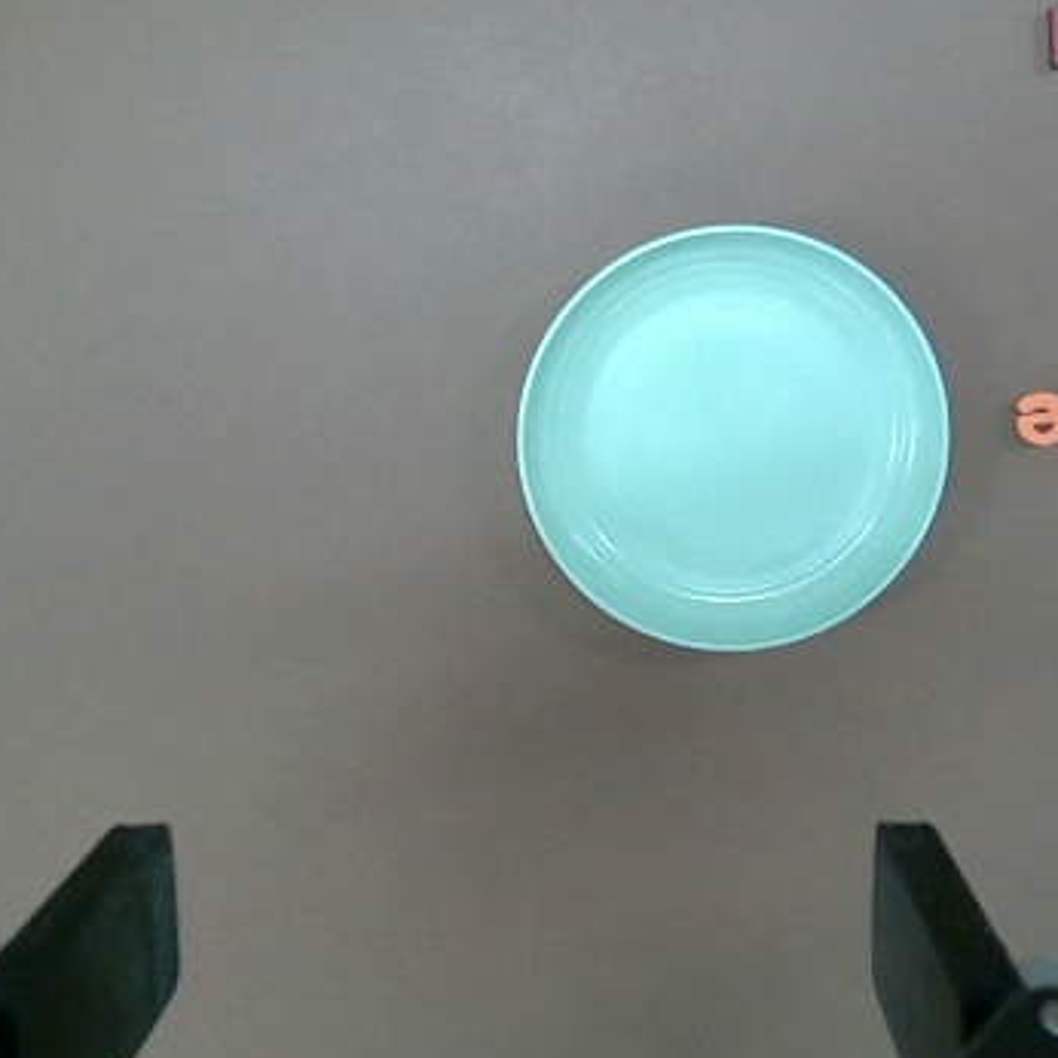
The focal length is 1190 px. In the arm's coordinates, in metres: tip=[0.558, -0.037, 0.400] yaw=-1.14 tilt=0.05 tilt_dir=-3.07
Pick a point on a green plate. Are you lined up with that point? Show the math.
Green plate: at (732, 411)
Where the gripper would land: (597, 417)
Error right in the image ≈ 0.063 m
Error up in the image ≈ 0.002 m
Image right, in the arm's axes = (cos(yaw), sin(yaw)) = (cos(-1.14), sin(-1.14)) = (0.418, -0.909)
Image up, in the arm's axes = (-sin(yaw), cos(yaw)) = (0.909, 0.418)
Move = error right × image right + error up × image up = 0.063 × (0.418, -0.909) + 0.002 × (0.909, 0.418) = (0.028, -0.056) m
Goal = tip + move = (0.558, -0.037) + (0.028, -0.056) = (0.586, -0.093) m
Distance to move = √(0.028² + (-0.056)²) = 0.063 m
Lined up (within 0.02 m)? 0.063 ≥ 0.02, so no
